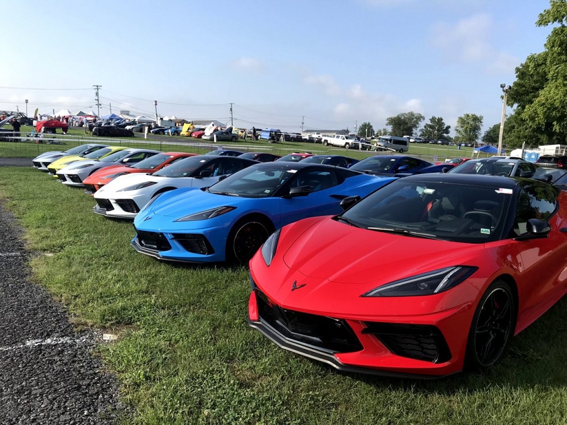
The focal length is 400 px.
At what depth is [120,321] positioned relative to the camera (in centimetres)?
349

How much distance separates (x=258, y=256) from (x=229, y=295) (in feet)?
2.30

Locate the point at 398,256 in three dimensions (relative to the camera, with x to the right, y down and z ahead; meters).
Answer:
(0.80, 0.30, 2.79)

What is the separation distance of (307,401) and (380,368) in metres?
0.48

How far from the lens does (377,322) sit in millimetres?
2363

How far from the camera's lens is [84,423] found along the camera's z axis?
7.32 ft

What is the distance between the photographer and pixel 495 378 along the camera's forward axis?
8.63ft

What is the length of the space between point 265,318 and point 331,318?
2.22ft

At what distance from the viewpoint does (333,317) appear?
244 cm

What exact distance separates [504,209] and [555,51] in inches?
850

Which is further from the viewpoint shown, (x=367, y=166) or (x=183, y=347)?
(x=367, y=166)

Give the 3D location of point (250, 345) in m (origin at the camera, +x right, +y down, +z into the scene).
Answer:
(-0.25, 1.00, 3.03)

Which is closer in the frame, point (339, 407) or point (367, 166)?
point (339, 407)

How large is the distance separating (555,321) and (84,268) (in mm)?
4833

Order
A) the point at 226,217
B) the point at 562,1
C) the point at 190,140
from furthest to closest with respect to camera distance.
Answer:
1. the point at 190,140
2. the point at 562,1
3. the point at 226,217

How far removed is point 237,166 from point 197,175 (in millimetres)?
1013

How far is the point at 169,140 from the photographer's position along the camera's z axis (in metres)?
40.8

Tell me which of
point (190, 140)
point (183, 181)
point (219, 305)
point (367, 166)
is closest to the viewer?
point (219, 305)

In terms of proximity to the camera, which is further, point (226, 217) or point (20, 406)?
point (226, 217)

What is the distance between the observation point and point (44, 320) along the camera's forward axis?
3475mm

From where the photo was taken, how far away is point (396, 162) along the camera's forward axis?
1165 cm

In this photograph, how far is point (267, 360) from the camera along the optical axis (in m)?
2.83

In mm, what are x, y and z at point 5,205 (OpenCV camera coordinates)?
(-5884, -138, 8523)
